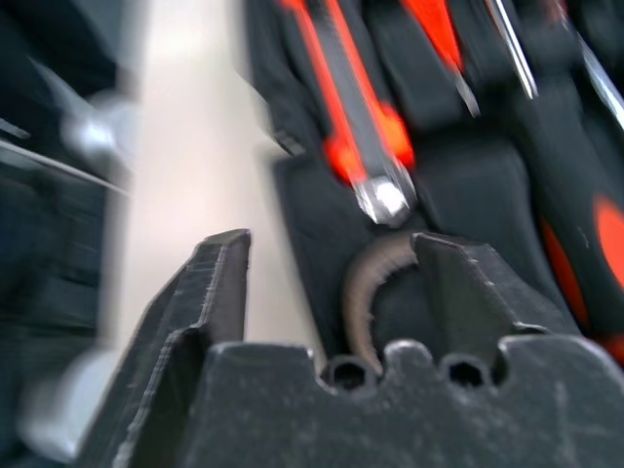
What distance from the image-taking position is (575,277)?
114 mm

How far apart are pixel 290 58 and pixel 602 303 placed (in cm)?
13.3

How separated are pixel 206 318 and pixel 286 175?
82mm

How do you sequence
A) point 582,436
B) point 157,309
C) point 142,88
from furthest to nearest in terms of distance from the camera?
point 142,88
point 157,309
point 582,436

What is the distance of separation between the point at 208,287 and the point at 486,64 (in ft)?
0.423

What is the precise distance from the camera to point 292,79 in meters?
0.147

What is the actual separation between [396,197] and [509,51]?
0.069 meters

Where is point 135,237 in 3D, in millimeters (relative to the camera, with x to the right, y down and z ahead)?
(-80, 3, 178)

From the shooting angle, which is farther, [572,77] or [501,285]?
[572,77]

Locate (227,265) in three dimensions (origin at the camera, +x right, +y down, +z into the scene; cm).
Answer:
(-1.6, 0.7, 7.8)

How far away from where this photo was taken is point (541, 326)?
62mm

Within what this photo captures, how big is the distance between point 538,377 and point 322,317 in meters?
0.076

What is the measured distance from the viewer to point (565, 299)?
0.114 metres

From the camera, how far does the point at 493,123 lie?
138 millimetres

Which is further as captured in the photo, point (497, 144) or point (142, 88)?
point (142, 88)

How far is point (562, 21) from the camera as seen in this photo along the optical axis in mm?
136

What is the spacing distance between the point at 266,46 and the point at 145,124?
0.083m

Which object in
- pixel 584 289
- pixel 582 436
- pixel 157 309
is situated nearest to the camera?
pixel 582 436

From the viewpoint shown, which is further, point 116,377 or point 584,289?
point 584,289

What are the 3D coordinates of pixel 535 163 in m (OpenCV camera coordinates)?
(0.075, -0.022, 0.126)

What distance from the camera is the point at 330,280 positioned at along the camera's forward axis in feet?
0.412

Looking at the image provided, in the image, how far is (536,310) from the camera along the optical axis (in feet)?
0.209

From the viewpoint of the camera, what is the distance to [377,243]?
0.126 metres
